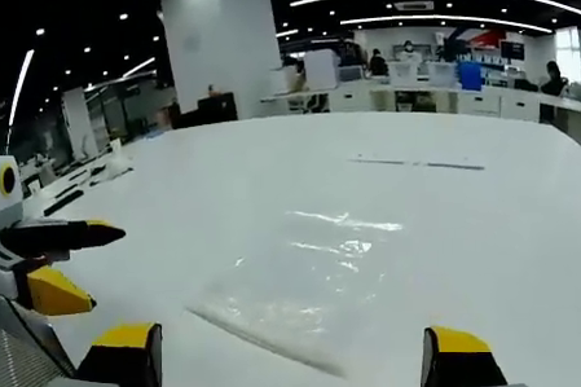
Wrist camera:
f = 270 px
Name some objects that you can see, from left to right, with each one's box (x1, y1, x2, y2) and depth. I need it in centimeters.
- clear plastic bag: [188, 211, 402, 377], 25.1 cm
- white cabinet: [329, 87, 374, 113], 232.5 cm
- white cabinet: [458, 92, 501, 116], 185.0 cm
- blue box: [459, 62, 483, 91], 182.7 cm

